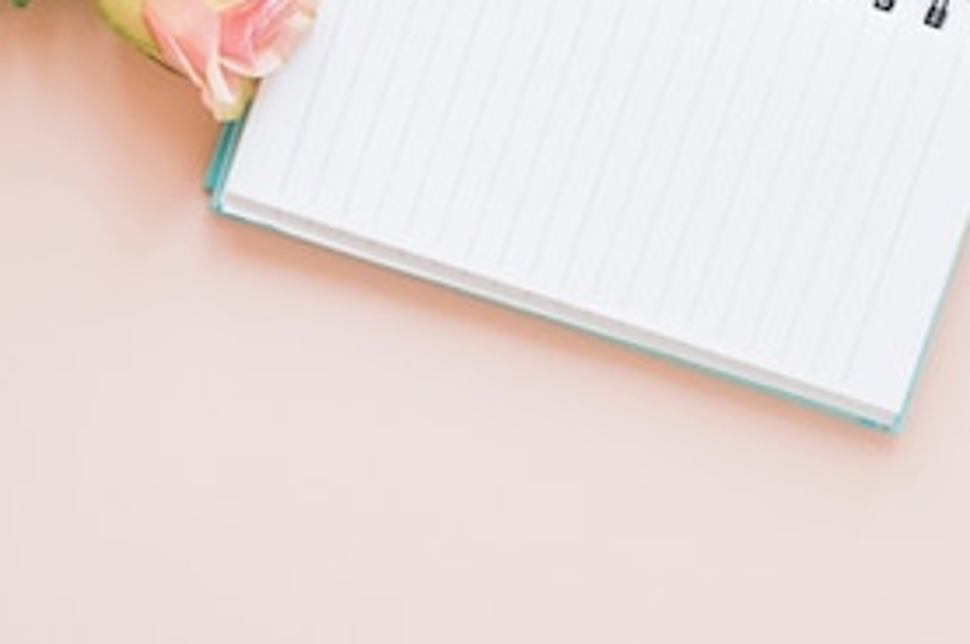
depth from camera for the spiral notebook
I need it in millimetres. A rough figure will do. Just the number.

728

